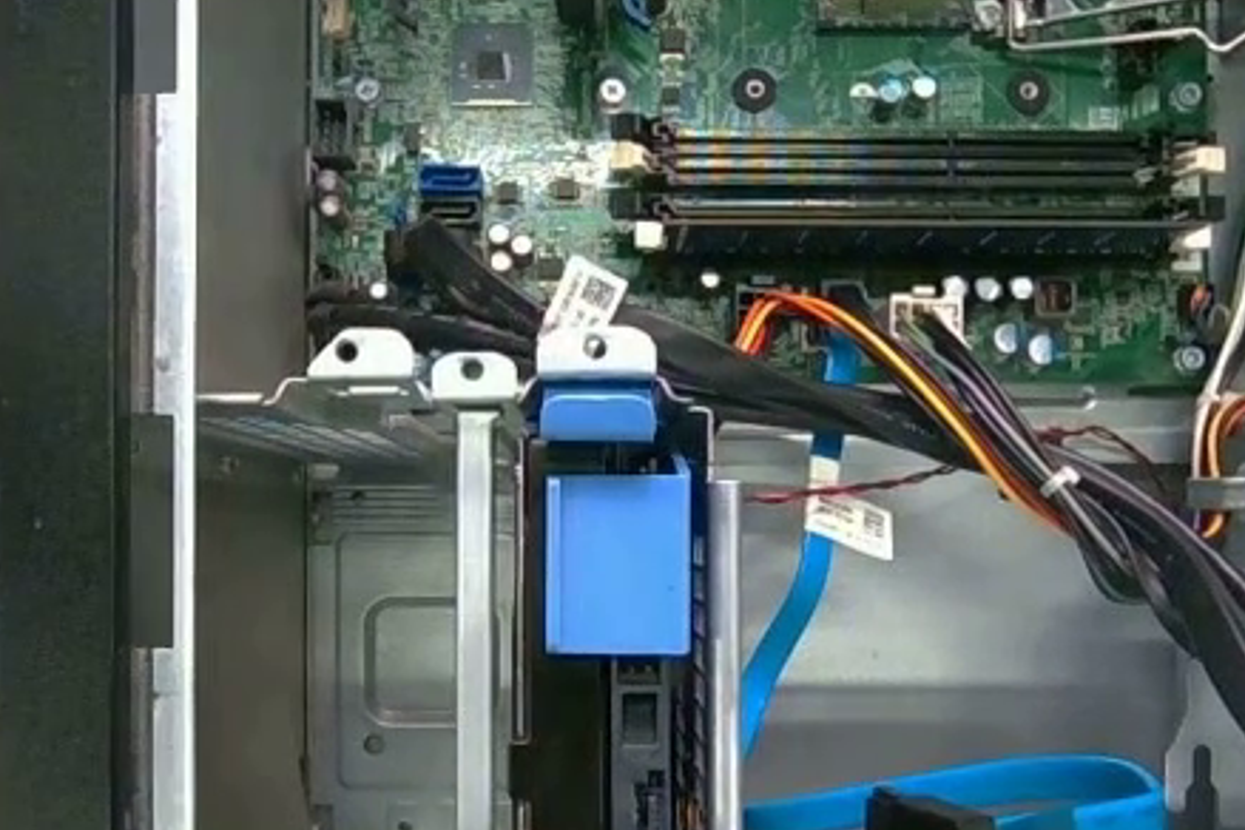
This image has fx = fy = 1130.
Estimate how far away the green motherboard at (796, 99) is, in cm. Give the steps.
Physical size ≈ 24.5 cm
Edge pixels: (316, 89), (1209, 108)
Size in the image = √((1209 − 316)² + (108 − 89)²) = 893 px
Depth = focal length × physical size ÷ size in the image = 1130 × 24.5 ÷ 893 = 31.0 cm
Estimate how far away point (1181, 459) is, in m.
0.311
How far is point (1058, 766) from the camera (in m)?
0.198
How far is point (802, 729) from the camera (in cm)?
32.5
